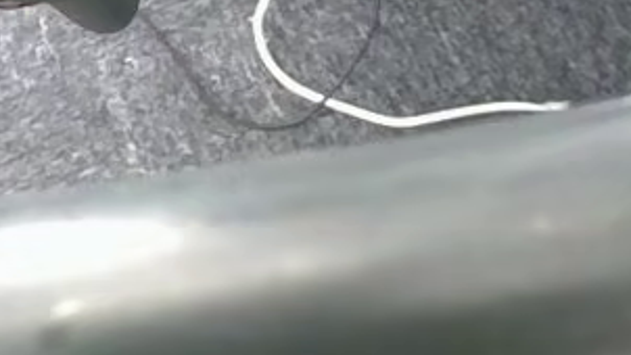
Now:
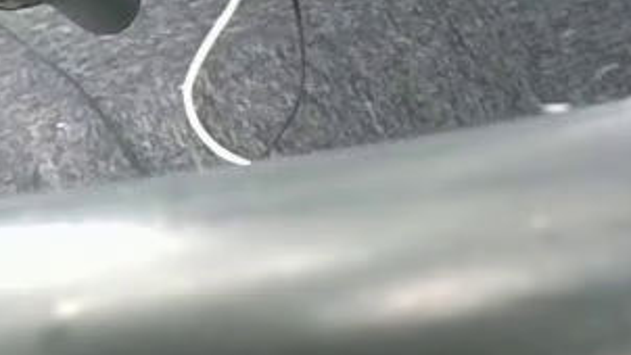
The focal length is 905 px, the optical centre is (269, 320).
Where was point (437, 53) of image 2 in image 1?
out of view
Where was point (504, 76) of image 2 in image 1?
[588, 4]
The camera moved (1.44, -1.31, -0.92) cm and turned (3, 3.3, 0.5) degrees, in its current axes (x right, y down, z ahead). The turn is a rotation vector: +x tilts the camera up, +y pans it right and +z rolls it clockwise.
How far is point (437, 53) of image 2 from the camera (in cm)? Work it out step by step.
In image 1: out of view, so can't triangulate
Depth ≈ 80.1 cm
